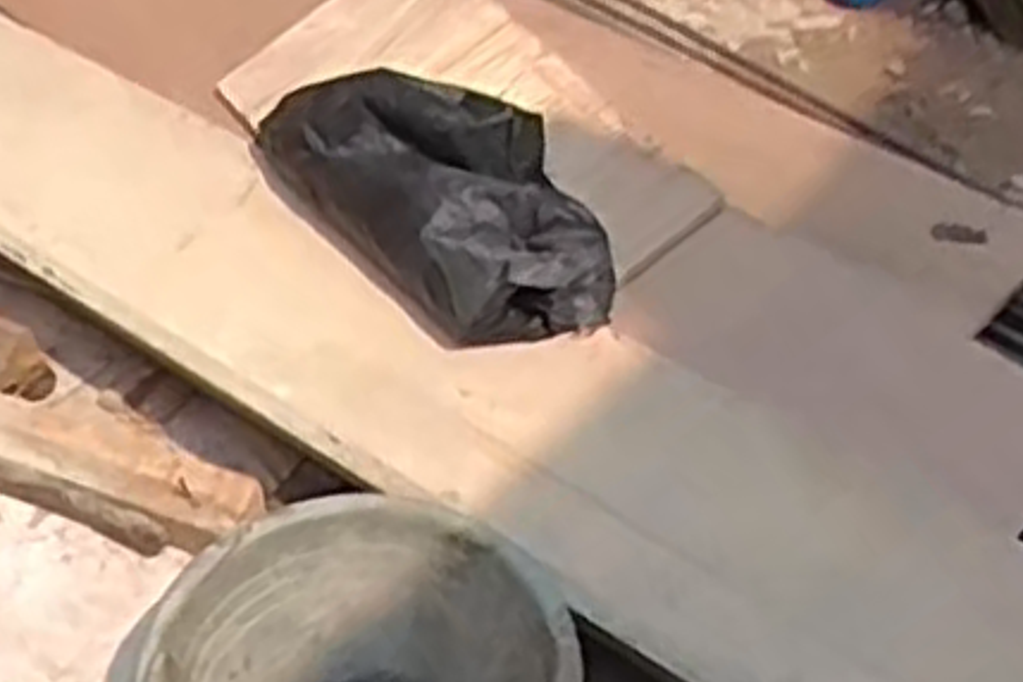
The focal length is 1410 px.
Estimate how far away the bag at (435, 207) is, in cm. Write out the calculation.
Edges: (337, 76), (600, 328)
Physical span: about 28.1 cm
Span in pixels = sqrt((600 - 337)^2 + (328 - 76)^2) = 364 px
Depth = focal length * physical span / span in pixels = 1410 * 28.1 / 364 = 108.8 cm
